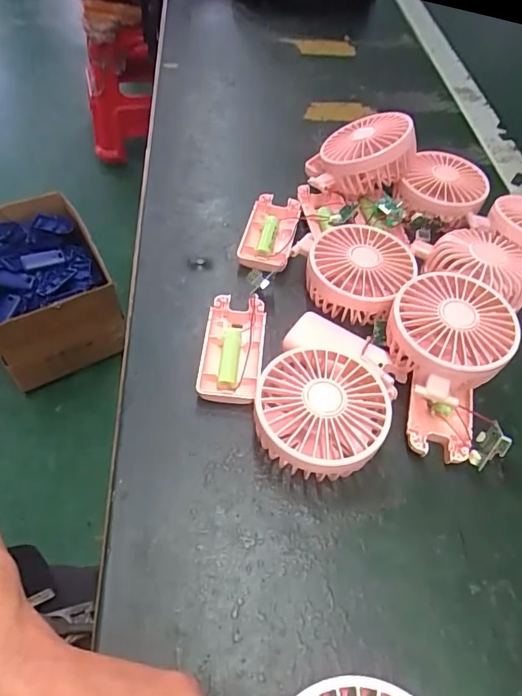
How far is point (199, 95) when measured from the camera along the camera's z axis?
28.27 inches

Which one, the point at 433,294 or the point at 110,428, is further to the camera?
the point at 110,428

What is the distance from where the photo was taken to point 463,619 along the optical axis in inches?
11.25

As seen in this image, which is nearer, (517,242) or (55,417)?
(517,242)

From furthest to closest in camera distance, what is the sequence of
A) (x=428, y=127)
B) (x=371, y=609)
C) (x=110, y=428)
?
(x=110, y=428)
(x=428, y=127)
(x=371, y=609)

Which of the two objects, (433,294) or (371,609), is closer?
(371,609)

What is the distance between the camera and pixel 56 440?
1281mm

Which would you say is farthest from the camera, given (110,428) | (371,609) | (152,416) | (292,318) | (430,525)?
(110,428)

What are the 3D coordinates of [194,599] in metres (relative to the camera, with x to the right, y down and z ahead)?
(-0.038, 0.145, 0.283)

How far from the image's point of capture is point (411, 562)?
0.30 metres

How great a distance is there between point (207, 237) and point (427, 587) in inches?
13.31

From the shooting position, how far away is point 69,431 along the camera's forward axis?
1269mm

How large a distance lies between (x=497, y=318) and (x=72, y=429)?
3.779ft

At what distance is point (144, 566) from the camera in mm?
295

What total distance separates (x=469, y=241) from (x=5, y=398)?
1238 millimetres

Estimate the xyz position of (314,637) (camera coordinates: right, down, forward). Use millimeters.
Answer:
(30, 163, 276)

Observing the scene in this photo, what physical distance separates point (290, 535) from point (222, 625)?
0.06 metres

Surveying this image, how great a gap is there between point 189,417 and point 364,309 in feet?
0.53

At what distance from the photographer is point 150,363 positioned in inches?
14.90

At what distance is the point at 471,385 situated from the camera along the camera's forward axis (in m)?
0.35

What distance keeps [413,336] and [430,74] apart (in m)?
0.54

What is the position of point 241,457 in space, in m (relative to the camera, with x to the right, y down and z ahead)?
(-0.013, 0.075, 0.335)

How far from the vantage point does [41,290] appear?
1.07 metres
